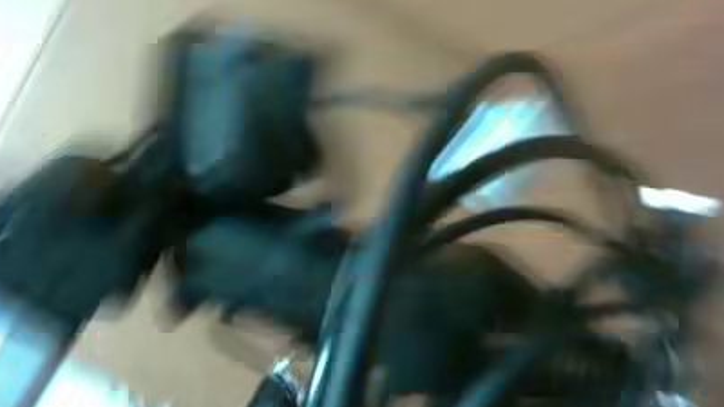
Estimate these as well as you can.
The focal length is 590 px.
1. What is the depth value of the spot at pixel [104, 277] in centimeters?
22.9 centimetres
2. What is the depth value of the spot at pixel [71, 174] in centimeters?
23.3 centimetres
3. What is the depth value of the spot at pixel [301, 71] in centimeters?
21.9 centimetres
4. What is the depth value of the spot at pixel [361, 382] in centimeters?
7.6 centimetres
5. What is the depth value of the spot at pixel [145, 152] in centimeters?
25.4 centimetres
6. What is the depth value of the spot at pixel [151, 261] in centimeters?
23.9 centimetres
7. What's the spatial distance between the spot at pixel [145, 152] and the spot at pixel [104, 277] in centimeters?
5.8 centimetres
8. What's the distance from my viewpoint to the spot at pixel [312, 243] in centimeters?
24.5 centimetres
